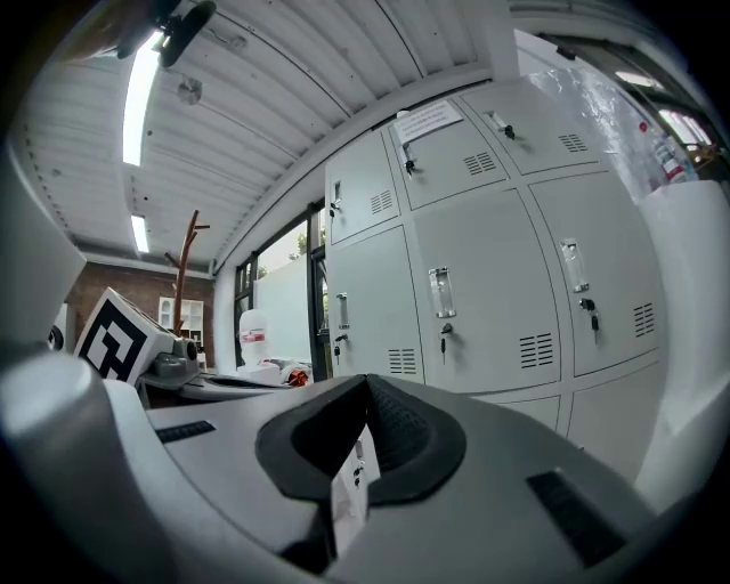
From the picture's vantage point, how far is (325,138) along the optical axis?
1.316 metres

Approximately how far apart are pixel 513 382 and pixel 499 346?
0.083 meters

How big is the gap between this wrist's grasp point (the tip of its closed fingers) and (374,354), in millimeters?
350

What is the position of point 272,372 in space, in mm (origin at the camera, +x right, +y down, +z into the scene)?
(-787, 661, 1229)

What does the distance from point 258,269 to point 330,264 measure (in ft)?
9.283

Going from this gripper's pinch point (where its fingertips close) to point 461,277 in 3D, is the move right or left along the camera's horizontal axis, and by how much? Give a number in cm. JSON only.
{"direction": "right", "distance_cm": 20.5}

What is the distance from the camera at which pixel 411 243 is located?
1.365ft

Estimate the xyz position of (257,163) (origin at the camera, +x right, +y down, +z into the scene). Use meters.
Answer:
(-1.230, -1.421, 1.452)

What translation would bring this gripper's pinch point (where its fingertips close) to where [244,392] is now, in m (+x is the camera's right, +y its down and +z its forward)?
(-0.093, 0.029, 0.003)

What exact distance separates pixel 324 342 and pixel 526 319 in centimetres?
149.2

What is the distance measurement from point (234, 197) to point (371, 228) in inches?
98.59

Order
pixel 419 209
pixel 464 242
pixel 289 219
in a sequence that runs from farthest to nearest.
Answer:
1. pixel 289 219
2. pixel 419 209
3. pixel 464 242

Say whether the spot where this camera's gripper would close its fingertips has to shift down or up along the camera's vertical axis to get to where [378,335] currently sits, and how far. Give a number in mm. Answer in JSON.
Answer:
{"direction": "down", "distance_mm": 62}

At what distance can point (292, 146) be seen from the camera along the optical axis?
137.5 centimetres

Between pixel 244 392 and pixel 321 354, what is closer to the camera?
pixel 244 392

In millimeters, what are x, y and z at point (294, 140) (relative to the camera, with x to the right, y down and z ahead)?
(-731, -1506, 1314)

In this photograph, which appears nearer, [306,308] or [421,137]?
[421,137]

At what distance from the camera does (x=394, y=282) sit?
431 millimetres

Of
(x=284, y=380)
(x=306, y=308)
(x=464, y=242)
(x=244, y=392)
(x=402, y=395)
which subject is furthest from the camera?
(x=306, y=308)

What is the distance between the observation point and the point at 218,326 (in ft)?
9.864

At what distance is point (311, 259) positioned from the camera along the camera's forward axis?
5.571 ft

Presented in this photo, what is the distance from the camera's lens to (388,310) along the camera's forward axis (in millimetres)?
431

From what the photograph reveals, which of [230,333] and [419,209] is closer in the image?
[419,209]

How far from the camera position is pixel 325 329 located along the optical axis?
1520 millimetres

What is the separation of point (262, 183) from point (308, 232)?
956mm

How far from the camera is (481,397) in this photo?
0.286 m

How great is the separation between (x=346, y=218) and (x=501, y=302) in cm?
50.6
